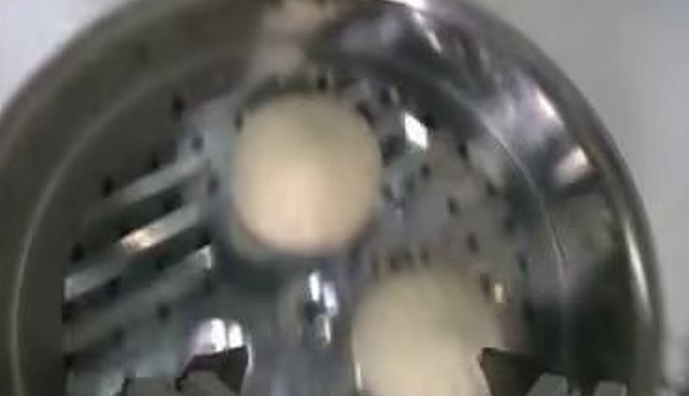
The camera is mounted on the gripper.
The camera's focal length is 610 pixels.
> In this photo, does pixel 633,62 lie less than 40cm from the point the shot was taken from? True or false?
False
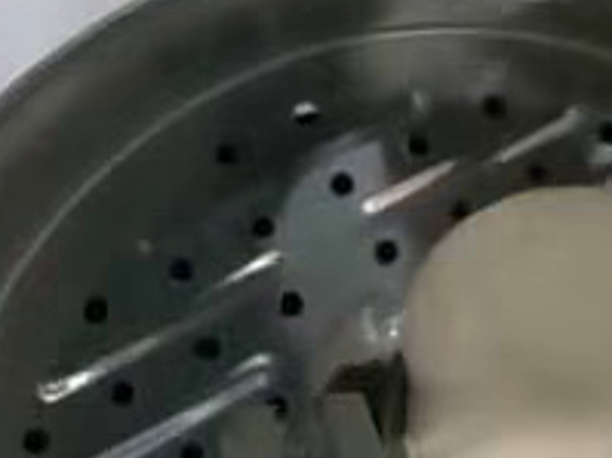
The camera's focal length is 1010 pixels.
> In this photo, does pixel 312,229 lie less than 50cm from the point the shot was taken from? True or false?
True
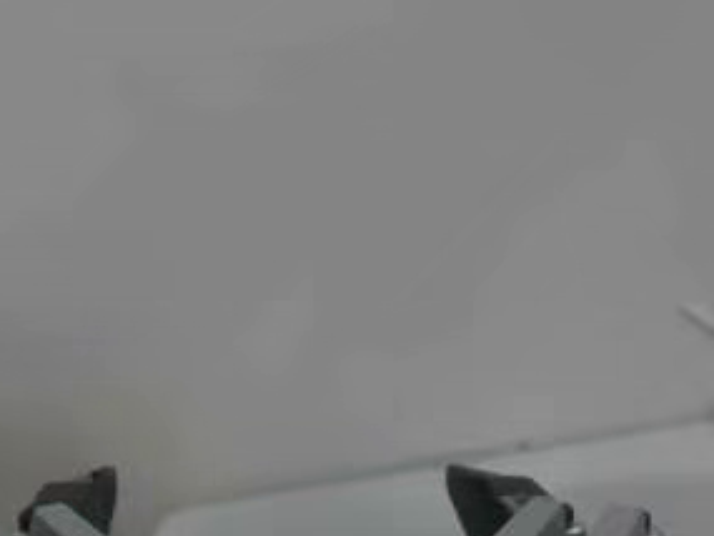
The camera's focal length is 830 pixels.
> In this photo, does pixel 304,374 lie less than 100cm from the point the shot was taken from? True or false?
True
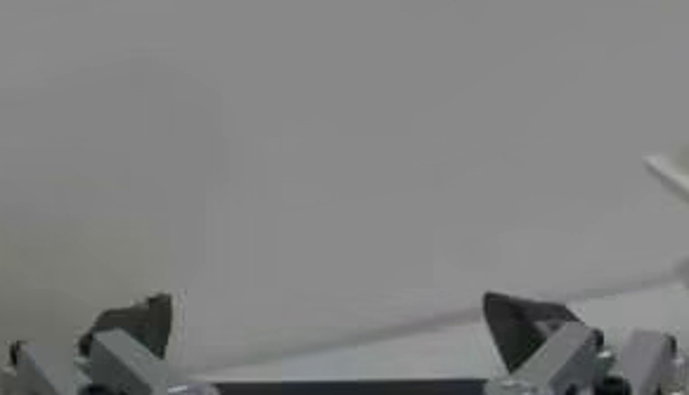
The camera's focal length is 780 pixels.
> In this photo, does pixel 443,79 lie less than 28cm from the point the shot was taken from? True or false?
False
